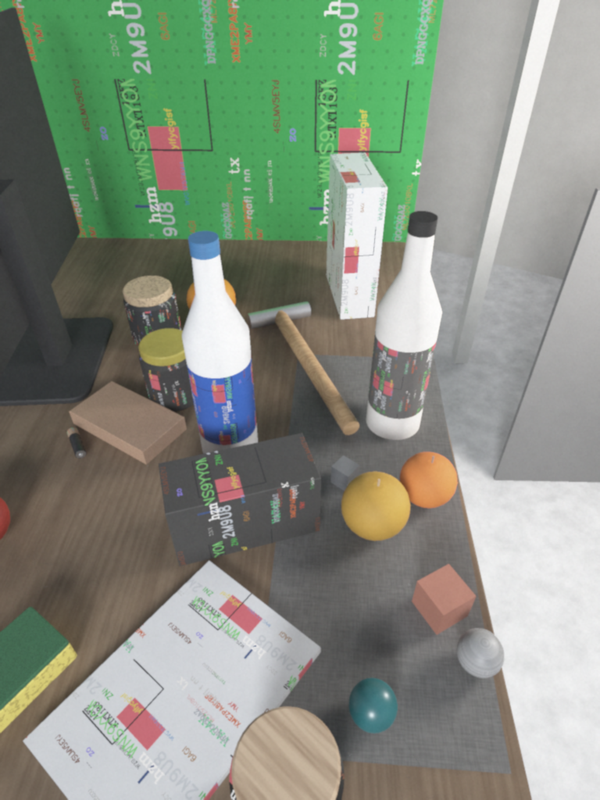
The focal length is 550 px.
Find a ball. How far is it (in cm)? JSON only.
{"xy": [373, 705], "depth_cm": 46.4}
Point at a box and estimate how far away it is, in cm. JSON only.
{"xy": [241, 498], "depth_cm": 56.2}
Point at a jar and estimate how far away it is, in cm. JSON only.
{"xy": [150, 306], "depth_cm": 85.5}
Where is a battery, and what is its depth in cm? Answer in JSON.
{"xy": [76, 443], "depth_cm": 73.2}
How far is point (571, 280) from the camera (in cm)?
126.1
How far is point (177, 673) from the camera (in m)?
0.514
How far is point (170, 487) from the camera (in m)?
0.571
